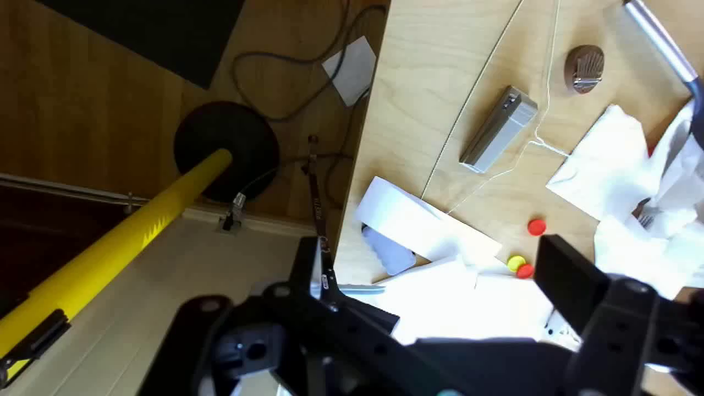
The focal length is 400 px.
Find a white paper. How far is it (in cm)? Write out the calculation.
Pixel: (404, 219)
Edge pixels: (416, 253), (440, 210)
Size in the image = √((440 − 416)² + (253 − 210)²) = 49 px
Real size ≈ 8.4 cm
Distance from the camera = focal length × real size / size in the image = 400 × 8.4 / 49 = 68.6 cm
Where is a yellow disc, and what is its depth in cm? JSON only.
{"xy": [517, 260], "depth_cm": 73.0}
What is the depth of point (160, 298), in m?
1.047
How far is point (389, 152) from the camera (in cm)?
65.0
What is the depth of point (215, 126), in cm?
131.8
